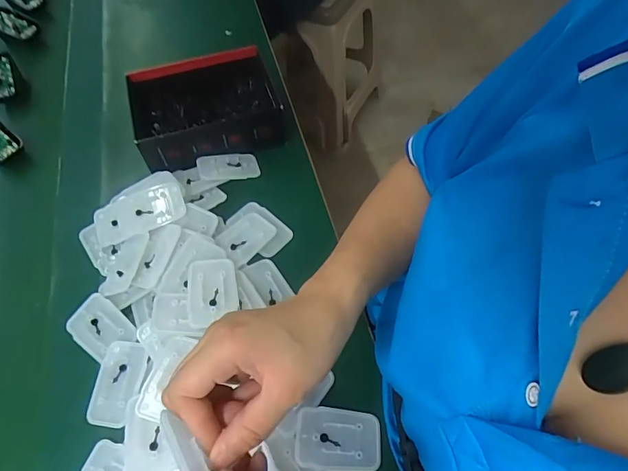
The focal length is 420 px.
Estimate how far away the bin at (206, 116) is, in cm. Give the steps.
Edge pixels: (132, 126), (276, 94)
Physical span ≈ 18.4 cm
Span in the image = √((276 - 132)² + (126 - 94)²) = 148 px
Distance = focal length · physical span / span in the image = 420 · 18.4 / 148 = 52.2 cm
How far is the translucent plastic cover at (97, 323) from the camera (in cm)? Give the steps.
Edge pixels: (88, 297), (135, 341)
Physical span ≈ 6.1 cm
Span in the image = √((135 - 88)² + (341 - 297)²) = 64 px
Distance = focal length · physical span / span in the image = 420 · 6.1 / 64 = 40.0 cm
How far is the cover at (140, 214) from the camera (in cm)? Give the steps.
Edge pixels: (95, 229), (182, 196)
Physical span ≈ 9.8 cm
Span in the image = √((182 - 95)² + (229 - 196)²) = 93 px
Distance = focal length · physical span / span in the image = 420 · 9.8 / 93 = 44.3 cm
